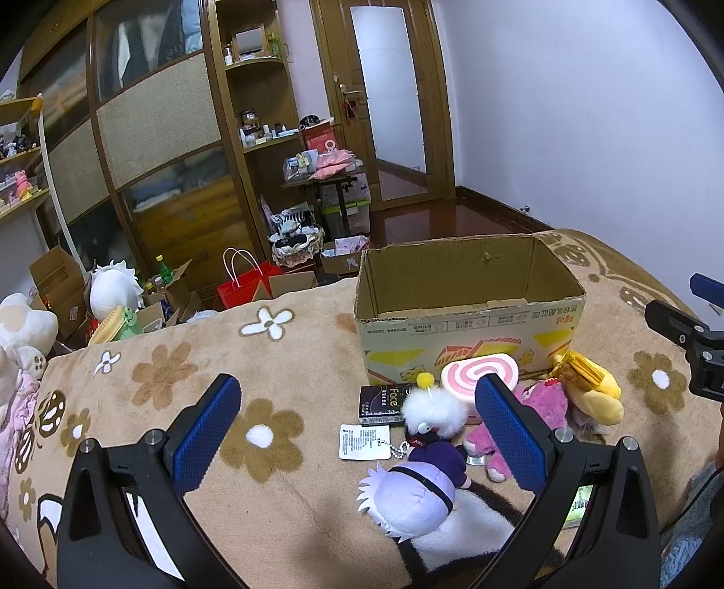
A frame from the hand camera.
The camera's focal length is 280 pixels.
<question>How far apart are the spot at (195, 332) and the spot at (317, 82) in real space, point to point (centimeters)? Format: JSON</question>
<answer>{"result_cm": 174.5}</answer>
<question>need distance the spot at (304, 328) to the spot at (523, 374)
Report lengths in centimeters. Format: JSON</question>
<answer>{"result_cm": 31.6}</answer>
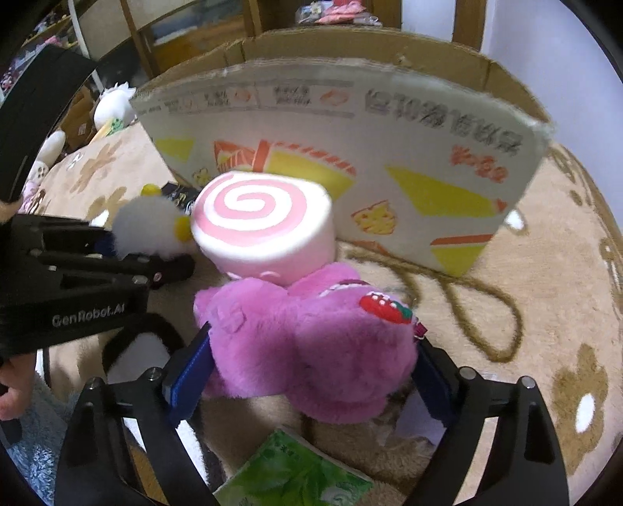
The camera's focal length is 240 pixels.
<question>How far apart are the spot at (352, 312) and the spot at (224, 71) in real space, point to point (centimeters)? Format: JSON</question>
<answer>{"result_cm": 10.5}</answer>
<question>need distance the spot at (240, 143) to the spot at (283, 428)
Report lengths in centimeters. Format: JSON</question>
<answer>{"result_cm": 14.5}</answer>
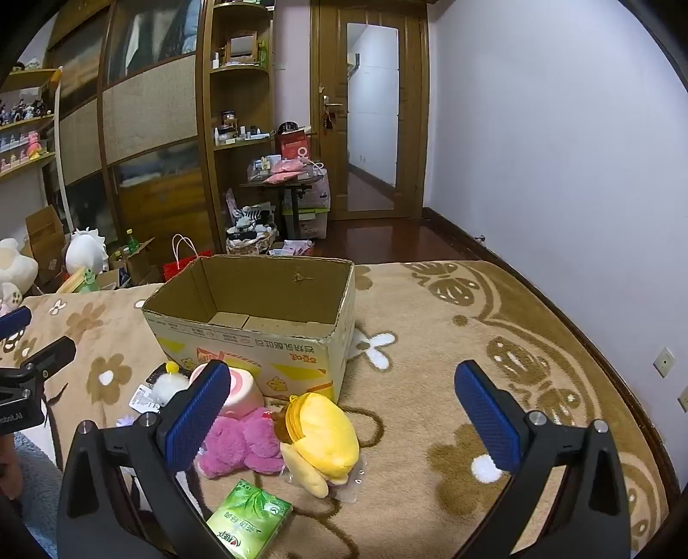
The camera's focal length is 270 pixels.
<question>How far apart are the spot at (532, 386) and the spot at (528, 307) in real space, point to point (centimeters)? Format: JSON</question>
<answer>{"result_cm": 21.4}</answer>
<question>need distance the spot at (398, 459) to the spot at (212, 244)
Report lengths in centimeters. Format: JSON</question>
<answer>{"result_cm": 149.6}</answer>
